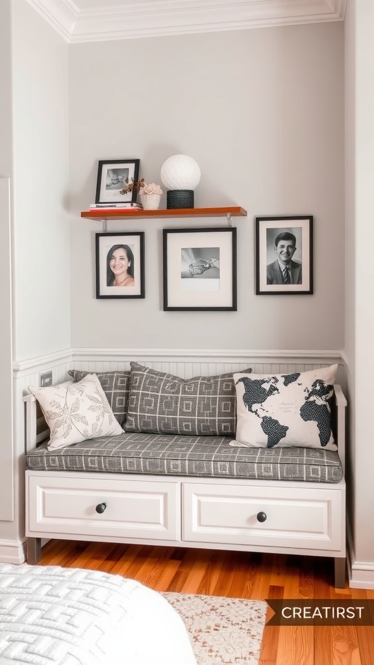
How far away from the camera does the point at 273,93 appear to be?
11.3 feet

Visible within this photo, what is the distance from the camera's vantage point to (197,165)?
3428 mm

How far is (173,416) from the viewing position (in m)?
3.31

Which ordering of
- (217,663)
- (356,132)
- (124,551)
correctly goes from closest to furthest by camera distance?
1. (217,663)
2. (356,132)
3. (124,551)

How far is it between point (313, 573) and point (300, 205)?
187 cm

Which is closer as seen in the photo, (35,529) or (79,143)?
(35,529)

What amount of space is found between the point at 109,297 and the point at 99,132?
0.95 metres

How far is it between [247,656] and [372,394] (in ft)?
3.81

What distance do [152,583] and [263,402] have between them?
961 millimetres

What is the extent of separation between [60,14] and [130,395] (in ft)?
6.80

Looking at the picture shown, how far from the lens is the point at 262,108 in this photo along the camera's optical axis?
3.46 m

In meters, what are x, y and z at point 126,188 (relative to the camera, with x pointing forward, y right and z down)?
(3.48, -0.33, -0.79)

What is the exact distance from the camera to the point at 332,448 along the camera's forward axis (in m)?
2.96

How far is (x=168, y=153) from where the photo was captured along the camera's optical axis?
356cm

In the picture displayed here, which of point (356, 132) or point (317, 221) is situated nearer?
point (356, 132)

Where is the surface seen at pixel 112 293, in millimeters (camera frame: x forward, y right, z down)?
(3678, -435, -224)

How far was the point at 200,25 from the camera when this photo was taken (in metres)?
3.47

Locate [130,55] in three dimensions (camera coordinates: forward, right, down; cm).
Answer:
(359, -32, -157)

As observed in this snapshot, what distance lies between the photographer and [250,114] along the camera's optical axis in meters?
3.47

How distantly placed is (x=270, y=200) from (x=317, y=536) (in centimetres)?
176

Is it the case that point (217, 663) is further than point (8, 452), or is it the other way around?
point (8, 452)

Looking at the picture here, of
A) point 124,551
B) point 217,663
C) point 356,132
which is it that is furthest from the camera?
point 124,551

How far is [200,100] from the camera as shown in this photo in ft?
11.5
